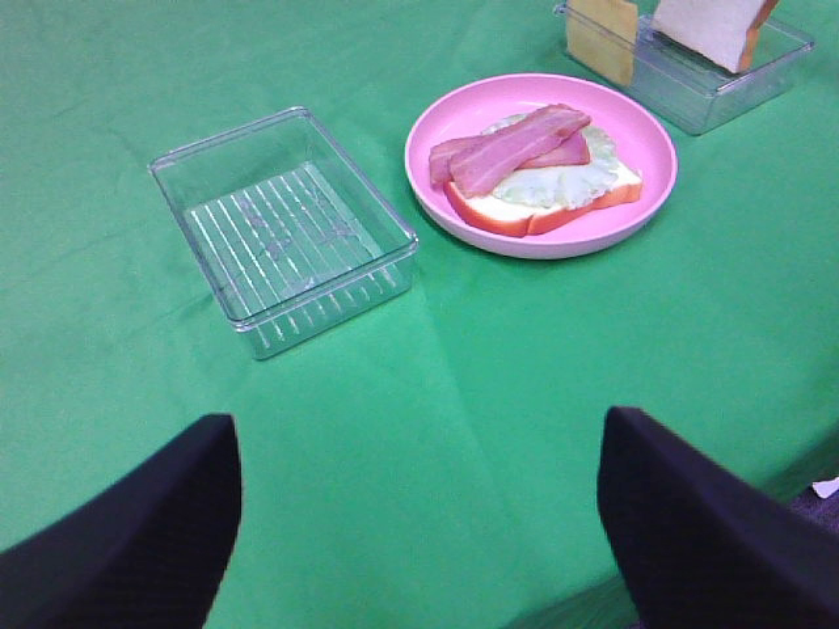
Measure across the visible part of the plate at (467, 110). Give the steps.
Actual size ~ 20.7 cm
Edge pixels: (405, 166), (677, 166)
Size in pixels = 677 - 405 = 272 px
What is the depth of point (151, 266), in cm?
49.1
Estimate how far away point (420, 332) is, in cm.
44.0
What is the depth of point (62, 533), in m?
0.078
